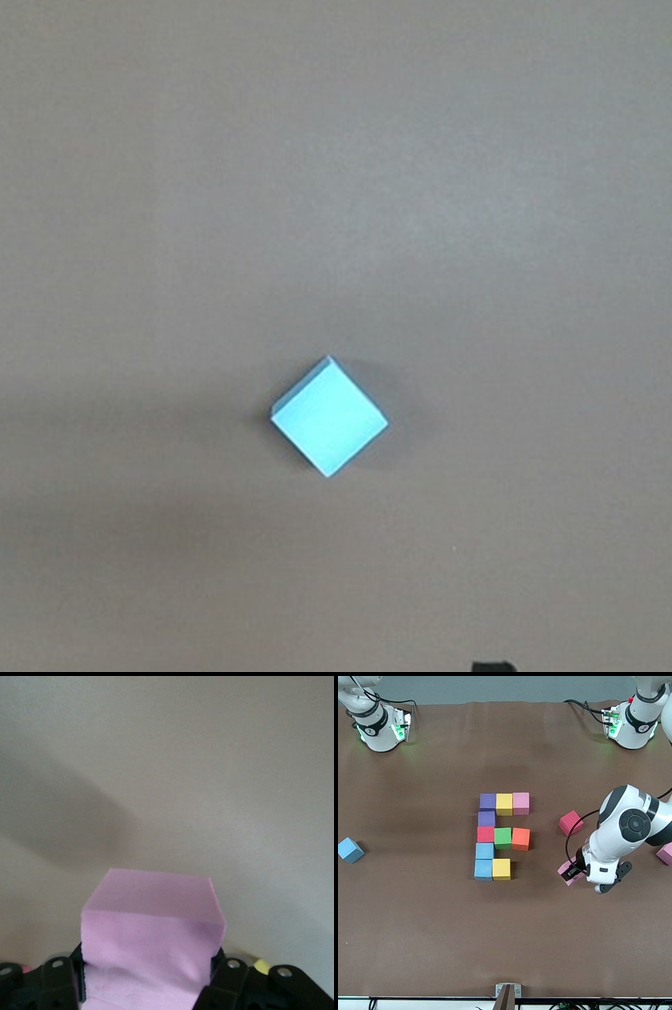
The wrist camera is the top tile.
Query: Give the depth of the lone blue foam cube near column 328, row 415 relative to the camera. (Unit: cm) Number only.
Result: 58.9
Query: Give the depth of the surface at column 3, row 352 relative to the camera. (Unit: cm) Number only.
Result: 63.4
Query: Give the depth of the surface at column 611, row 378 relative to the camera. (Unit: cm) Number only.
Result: 65.2
